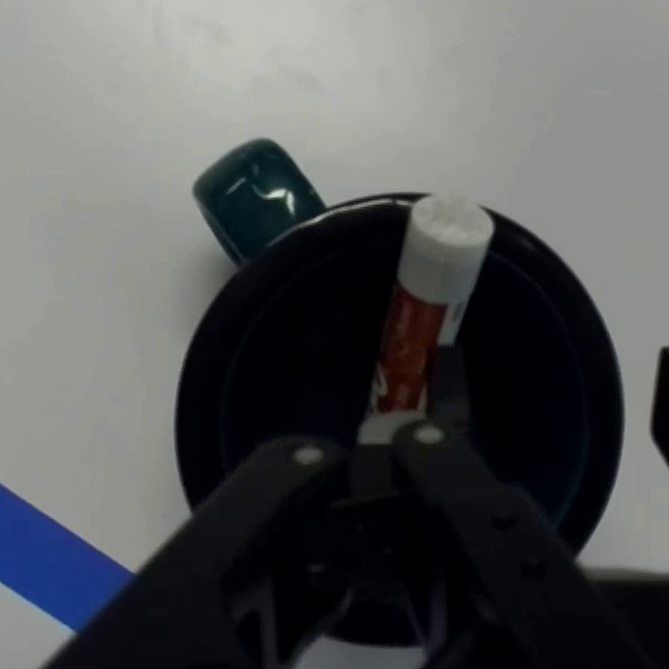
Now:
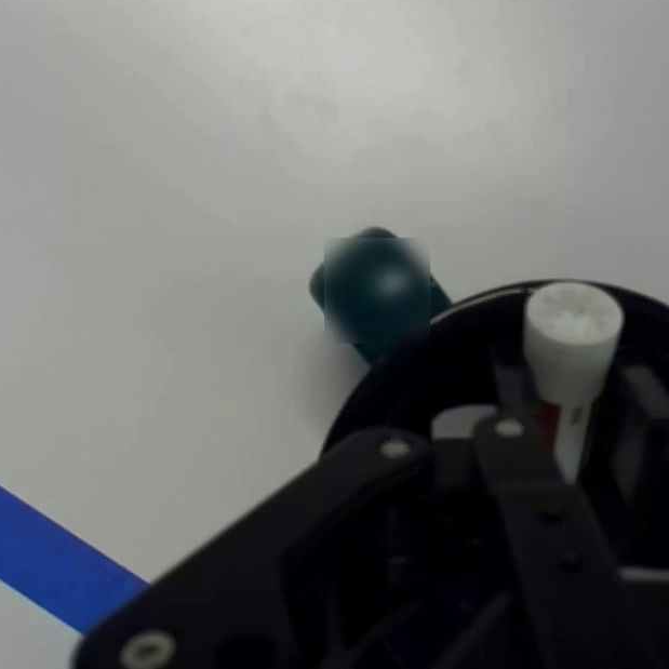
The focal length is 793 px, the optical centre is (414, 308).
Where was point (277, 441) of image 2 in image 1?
[151, 351]
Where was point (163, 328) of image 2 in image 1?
[41, 233]
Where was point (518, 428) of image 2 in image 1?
on the gripper
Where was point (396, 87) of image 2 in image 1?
[291, 23]
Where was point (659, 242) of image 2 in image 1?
[523, 193]
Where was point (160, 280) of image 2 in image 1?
[40, 186]
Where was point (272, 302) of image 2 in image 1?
[155, 217]
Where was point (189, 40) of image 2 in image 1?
out of view
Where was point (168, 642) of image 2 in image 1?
on the gripper
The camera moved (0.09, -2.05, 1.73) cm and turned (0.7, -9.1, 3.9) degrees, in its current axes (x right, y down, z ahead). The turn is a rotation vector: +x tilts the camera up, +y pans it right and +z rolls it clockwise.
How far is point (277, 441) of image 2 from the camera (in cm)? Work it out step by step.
Same point in image 1: (151, 351)
Lens distortion: small
With the camera's turn undone = (151, 351) rotated by (-0.7, 9.1, -3.9) degrees = (288, 372)
Shift in y = 372 - 441 = -69 px
Pixels from centre = 372 - 308 = 64 px
Depth = (focal length * move down - pixels from centre * move ahead) / shift = (793 * (-2.05) - 64 * 1.73) / (-69) = (-1625.65 - 110.72) / (-69) = -1736.37 / (-69) = 25.2 cm
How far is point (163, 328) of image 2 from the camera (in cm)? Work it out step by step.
Same point in image 1: (41, 233)
Lens distortion: small
With the camera's turn undone = (41, 233) rotated by (-0.7, 9.1, -3.9) degrees = (182, 267)
Shift in y = 267 - 328 = -61 px
Pixels from centre = 267 - 308 = -41 px
Depth = (focal length * move down - pixels from centre * move ahead) / shift = (793 * (-2.05) - (-41) * 1.73) / (-61) = (-1625.65 - (-70.93)) / (-61) = -1554.72 / (-61) = 25.5 cm
